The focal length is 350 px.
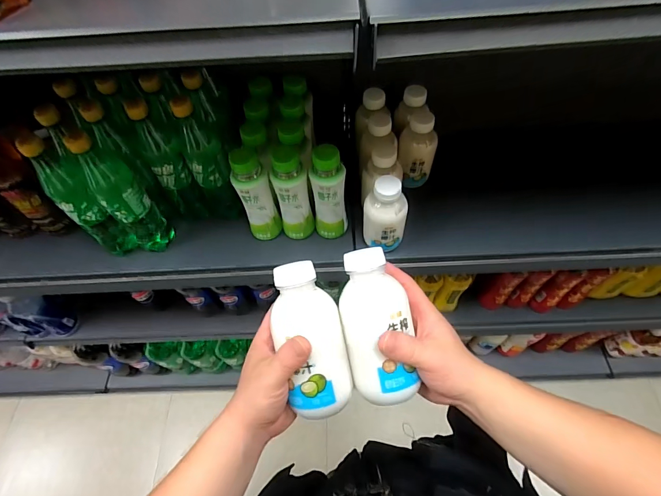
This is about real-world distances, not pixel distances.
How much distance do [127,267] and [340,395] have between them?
51.4 centimetres

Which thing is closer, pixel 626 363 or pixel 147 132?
pixel 147 132

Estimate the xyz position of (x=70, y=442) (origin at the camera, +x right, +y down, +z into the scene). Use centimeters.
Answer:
(-97.2, 72.8, 132.6)

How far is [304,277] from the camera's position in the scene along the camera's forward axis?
0.347m

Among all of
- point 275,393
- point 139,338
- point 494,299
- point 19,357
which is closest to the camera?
point 275,393

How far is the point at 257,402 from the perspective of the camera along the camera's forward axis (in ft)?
1.042

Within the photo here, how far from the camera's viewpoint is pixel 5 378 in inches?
55.46

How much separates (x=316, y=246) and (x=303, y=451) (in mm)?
967

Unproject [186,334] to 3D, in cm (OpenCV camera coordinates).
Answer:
(-44.5, 26.8, 109.6)

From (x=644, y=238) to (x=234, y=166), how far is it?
0.914m

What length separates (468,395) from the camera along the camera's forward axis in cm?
32.7

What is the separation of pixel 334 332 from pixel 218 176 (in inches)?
14.12

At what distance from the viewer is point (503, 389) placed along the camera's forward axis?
323 millimetres

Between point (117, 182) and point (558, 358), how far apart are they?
1.444 metres

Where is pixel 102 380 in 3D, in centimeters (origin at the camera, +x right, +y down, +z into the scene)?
(-93.7, 54.5, 146.0)

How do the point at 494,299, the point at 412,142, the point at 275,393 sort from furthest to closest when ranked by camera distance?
the point at 494,299 > the point at 412,142 > the point at 275,393

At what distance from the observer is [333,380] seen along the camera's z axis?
329mm

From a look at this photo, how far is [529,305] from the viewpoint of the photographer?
3.084 ft

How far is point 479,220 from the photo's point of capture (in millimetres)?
1091

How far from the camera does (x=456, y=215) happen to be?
1.118 m

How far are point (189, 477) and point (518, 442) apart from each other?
289 millimetres

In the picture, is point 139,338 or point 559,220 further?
point 139,338

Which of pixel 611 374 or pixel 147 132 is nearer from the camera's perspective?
pixel 147 132
